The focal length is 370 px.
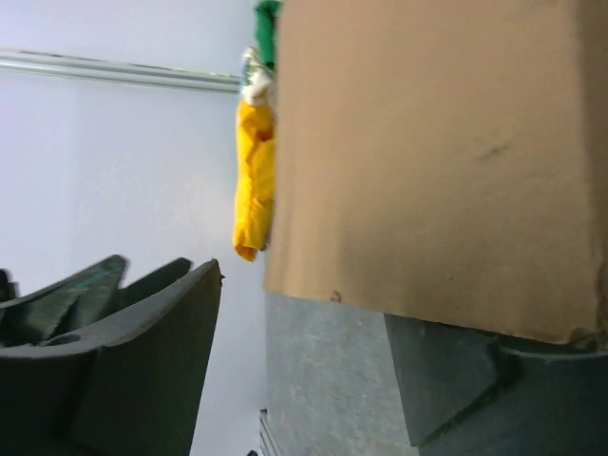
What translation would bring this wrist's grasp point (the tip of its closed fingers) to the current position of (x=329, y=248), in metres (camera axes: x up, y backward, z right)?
(0.008, -0.026, 0.014)

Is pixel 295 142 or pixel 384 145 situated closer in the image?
pixel 384 145

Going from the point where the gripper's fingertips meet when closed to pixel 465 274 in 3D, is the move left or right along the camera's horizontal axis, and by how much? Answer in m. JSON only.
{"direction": "right", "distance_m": 0.045}

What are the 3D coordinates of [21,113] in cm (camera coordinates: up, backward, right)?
(22.9, -72.7, -56.0)

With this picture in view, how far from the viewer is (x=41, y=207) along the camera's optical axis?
719 millimetres

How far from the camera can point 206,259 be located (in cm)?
79.7

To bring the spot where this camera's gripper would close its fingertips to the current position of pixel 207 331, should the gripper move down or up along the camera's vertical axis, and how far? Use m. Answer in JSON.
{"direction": "down", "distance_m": 0.018}

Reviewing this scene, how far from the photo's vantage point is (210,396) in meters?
0.76

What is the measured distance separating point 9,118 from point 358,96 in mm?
834

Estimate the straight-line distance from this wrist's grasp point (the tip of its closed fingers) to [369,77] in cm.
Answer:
8.9

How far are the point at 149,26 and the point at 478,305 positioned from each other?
2.447ft

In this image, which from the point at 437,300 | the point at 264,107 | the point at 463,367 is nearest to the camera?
the point at 463,367

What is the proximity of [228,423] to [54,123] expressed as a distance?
708 mm

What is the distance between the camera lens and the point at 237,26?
66.0 centimetres

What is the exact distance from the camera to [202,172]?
819mm

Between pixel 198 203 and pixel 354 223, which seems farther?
pixel 198 203

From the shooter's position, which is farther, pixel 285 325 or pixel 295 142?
pixel 285 325

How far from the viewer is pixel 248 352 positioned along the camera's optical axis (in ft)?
2.60

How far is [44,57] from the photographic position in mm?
718

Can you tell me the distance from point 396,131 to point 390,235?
3.9 cm

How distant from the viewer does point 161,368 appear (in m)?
0.09

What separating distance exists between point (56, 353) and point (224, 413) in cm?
80.0

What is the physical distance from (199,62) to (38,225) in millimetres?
459

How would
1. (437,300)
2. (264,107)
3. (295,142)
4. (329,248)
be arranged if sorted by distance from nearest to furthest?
(437,300) < (329,248) < (295,142) < (264,107)

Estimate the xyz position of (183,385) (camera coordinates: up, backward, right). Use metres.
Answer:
(-0.043, -0.103, -0.033)

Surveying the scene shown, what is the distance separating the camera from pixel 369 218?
0.15 meters

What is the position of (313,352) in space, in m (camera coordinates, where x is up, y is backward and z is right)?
(-0.142, -0.426, 0.011)
